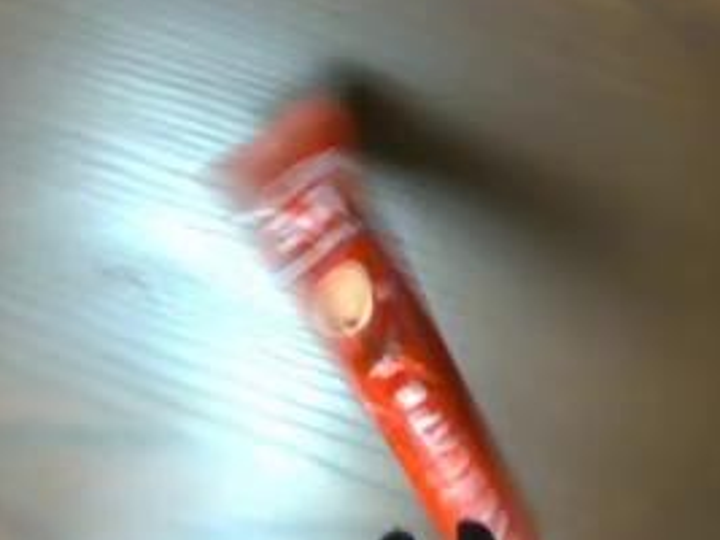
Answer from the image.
Operator: i need the depth for pixel (128, 436)
[1] 14.8 centimeters
[2] 30.4 centimeters
Robot: 2
Operator: depth from camera for pixel (424, 109)
[1] 99.9 centimeters
[2] 23.6 centimeters
[3] 48.6 centimeters
Robot: 2
Operator: whether pixel (9, 179) is farther from the viewer than pixel (416, 376)
[1] Yes
[2] No
Robot: 1
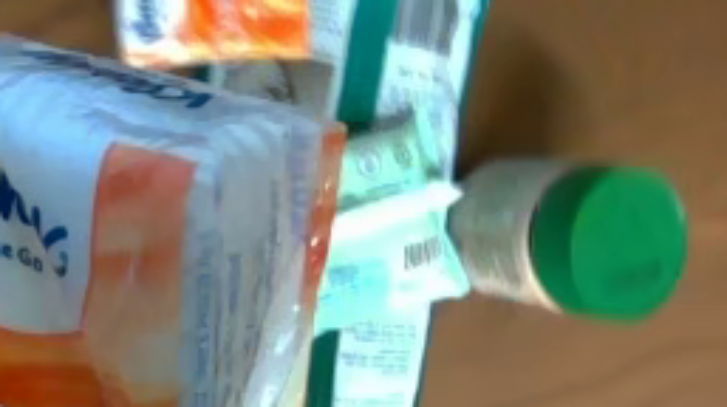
Operator: i need the depth for pixel (394, 264)
[1] 83.4 centimeters
[2] 40.5 centimeters
Robot: 2
Operator: depth from camera for pixel (188, 21)
[1] 20.8 centimeters
[2] 57.9 centimeters
[3] 96.6 centimeters
[4] 34.8 centimeters
Robot: 4
Operator: whether pixel (335, 329) is farther from the viewer than pixel (55, 354)
[1] No
[2] Yes
Robot: 2
